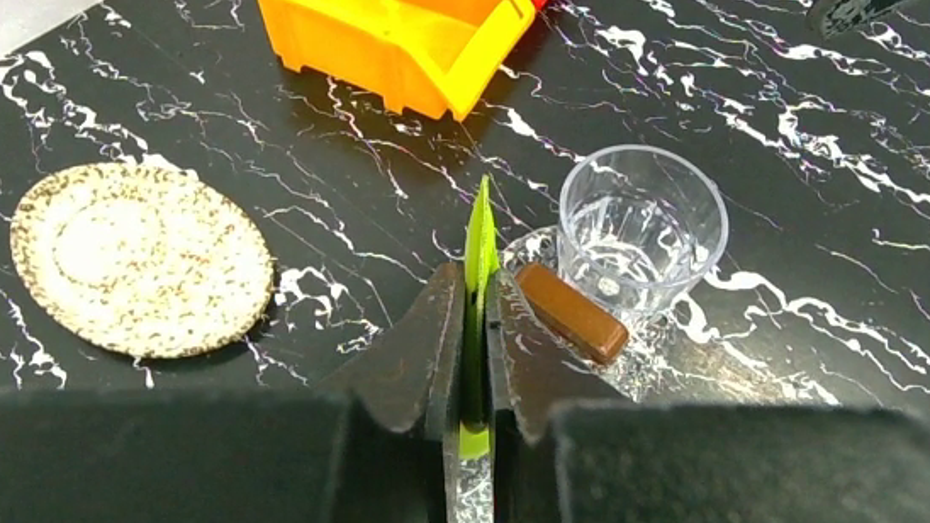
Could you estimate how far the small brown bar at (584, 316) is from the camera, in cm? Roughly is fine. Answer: 31
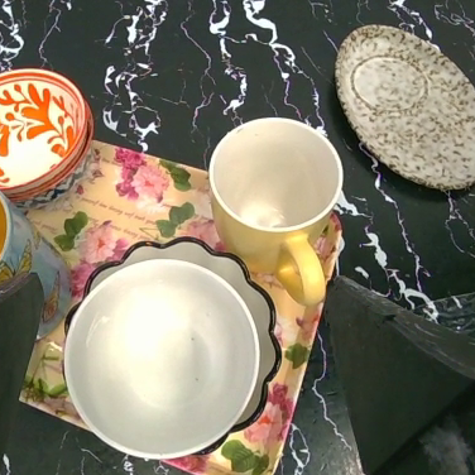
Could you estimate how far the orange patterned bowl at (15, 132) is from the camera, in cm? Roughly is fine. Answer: 42
